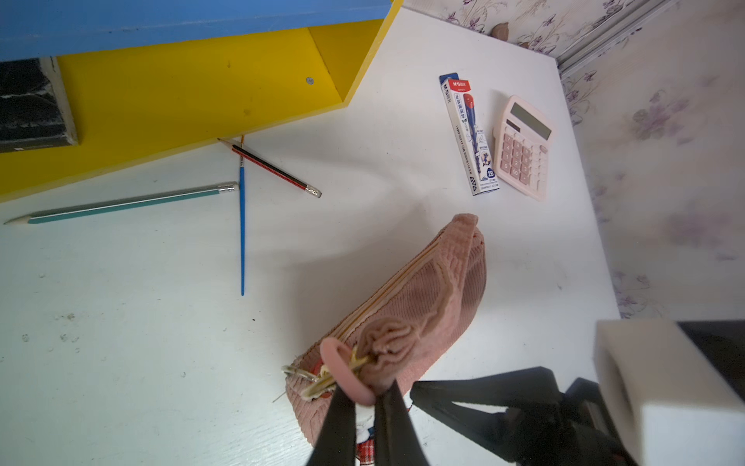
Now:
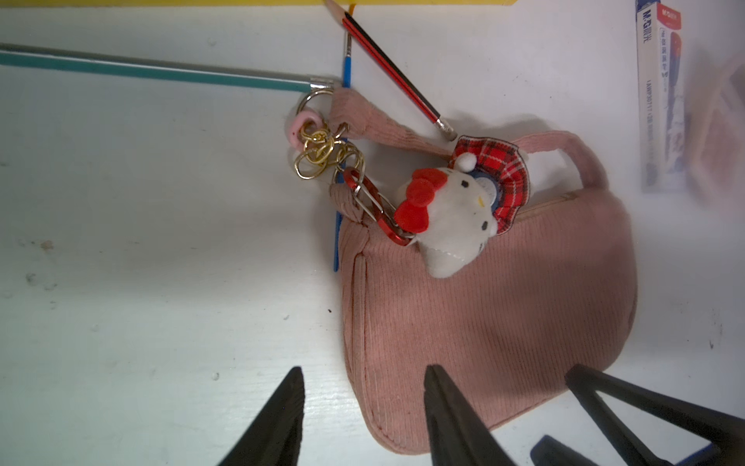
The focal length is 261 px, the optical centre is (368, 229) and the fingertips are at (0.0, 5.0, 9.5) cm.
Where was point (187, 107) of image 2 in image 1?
[145, 220]
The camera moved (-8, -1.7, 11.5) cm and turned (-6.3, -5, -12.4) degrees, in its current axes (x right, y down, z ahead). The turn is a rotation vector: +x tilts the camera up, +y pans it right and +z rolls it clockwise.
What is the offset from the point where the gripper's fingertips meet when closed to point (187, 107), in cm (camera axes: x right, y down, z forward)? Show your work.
Match in image 1: (145, 220)
Lens distortion: small, but non-square pixels can throw off triangulation
Estimated depth ≈ 13.9 cm
Right of the camera ≈ -9.6 cm
Down from the camera ≈ -6.1 cm
From the fingertips = (right, down, depth) - fingertips = (-9.6, -6.1, 13.9) - (0.0, 5.0, 9.5) = (-9.6, -11.1, 4.4) cm
Is that point where the fingertips would close? no
